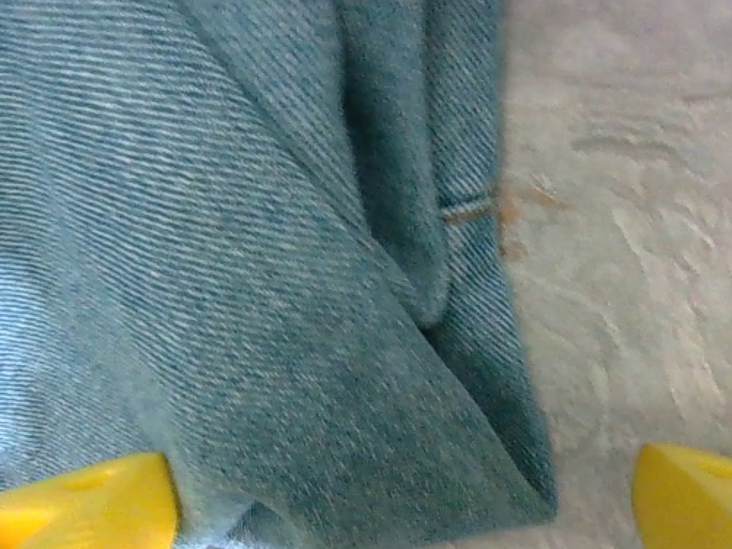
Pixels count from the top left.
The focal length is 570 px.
Operator: depth of point column 310, row 53
A. 32 cm
B. 17 cm
C. 9 cm
D. 5 cm
Robot: C
Operator: Along the viewing direction, how far away is point column 592, row 546?
A. 5 cm
B. 11 cm
Robot: B
Operator: How far off is point column 230, row 85 from point column 592, row 546?
A. 11 cm
B. 17 cm
C. 27 cm
Robot: A
Operator: Depth reading at point column 230, row 85?
A. 20 cm
B. 9 cm
C. 42 cm
D. 4 cm
Robot: B
